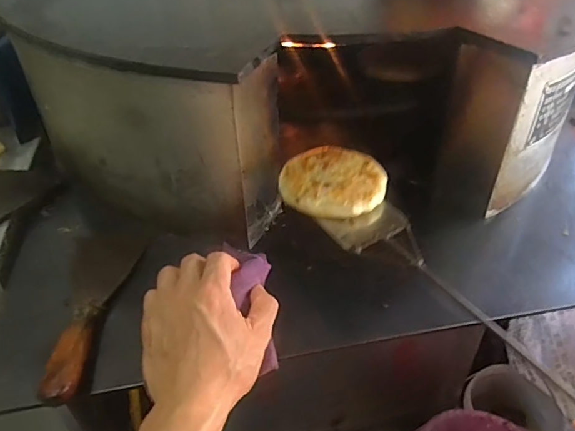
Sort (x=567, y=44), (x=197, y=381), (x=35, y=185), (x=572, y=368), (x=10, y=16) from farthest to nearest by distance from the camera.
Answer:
(x=572, y=368)
(x=567, y=44)
(x=35, y=185)
(x=10, y=16)
(x=197, y=381)

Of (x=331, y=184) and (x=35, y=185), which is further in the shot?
(x=35, y=185)

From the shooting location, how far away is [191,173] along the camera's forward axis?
1.550 ft

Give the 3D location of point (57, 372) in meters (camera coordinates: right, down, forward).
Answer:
(-0.180, 0.124, 0.395)

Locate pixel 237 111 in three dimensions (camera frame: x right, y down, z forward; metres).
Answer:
(-0.042, -0.090, 0.415)

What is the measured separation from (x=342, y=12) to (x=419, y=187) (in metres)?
0.23

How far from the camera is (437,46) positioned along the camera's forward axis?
47.6 centimetres

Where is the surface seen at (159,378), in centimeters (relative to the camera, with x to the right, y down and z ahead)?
(-9.7, 12.5, 37.5)

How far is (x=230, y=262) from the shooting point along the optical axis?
422 mm

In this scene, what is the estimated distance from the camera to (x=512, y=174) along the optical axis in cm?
52.1

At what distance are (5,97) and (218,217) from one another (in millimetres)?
349

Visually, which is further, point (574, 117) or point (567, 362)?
point (574, 117)

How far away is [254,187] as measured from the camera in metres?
0.48

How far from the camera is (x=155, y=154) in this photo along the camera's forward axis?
473mm

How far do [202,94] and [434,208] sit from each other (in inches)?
12.44

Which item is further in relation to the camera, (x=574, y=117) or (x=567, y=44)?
(x=574, y=117)

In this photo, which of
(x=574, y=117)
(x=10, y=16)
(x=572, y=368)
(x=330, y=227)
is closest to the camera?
(x=330, y=227)

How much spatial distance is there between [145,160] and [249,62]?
0.521 feet

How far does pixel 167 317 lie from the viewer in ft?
1.29

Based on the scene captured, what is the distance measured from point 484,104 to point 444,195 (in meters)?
0.12

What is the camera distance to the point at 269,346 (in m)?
0.40

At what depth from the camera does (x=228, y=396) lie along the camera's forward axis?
1.168 feet

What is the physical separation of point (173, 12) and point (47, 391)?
35.9 cm
